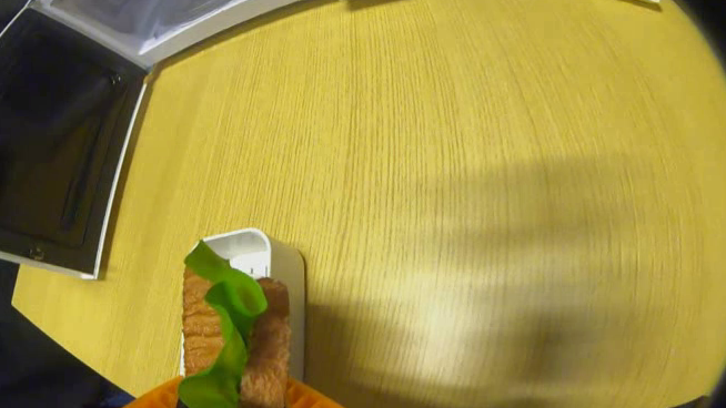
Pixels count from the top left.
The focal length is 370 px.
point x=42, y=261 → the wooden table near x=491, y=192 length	0.391 metres
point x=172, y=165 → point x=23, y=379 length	1.049 metres
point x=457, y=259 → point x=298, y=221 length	0.116 metres
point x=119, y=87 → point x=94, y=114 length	0.062 metres
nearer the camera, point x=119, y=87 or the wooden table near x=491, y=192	the wooden table near x=491, y=192
